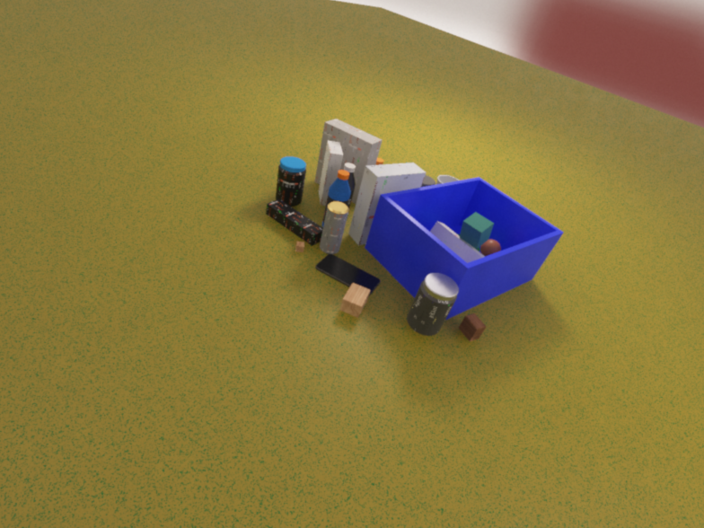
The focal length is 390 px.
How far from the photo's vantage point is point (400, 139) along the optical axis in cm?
178.7

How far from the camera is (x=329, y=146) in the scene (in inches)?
44.36

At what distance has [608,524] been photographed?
2.078 feet

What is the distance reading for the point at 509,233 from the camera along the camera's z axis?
1.143 m

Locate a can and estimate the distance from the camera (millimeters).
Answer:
(333, 227), 966 millimeters

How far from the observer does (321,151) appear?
1.236m

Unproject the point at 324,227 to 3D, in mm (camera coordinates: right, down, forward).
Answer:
(-69, -92, 984)

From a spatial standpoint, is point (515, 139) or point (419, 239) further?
point (515, 139)

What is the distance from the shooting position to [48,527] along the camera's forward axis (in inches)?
19.11

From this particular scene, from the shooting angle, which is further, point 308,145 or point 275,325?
point 308,145

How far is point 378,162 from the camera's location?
1.234 metres

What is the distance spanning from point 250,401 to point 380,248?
51.6cm

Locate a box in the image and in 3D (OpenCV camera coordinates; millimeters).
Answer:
(294,222), at (-151, -112, 1040)

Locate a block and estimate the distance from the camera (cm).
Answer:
[476, 230], 97.8 cm

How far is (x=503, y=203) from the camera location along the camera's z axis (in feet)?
3.730

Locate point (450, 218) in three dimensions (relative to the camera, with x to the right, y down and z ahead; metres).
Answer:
(0.310, -0.143, 1.227)

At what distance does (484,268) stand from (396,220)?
234 millimetres

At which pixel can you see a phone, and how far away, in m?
[347,273], 0.967 m

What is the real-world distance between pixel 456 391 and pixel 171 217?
0.798m

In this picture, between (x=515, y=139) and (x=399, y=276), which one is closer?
(x=399, y=276)

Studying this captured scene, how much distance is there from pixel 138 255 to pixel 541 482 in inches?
36.03
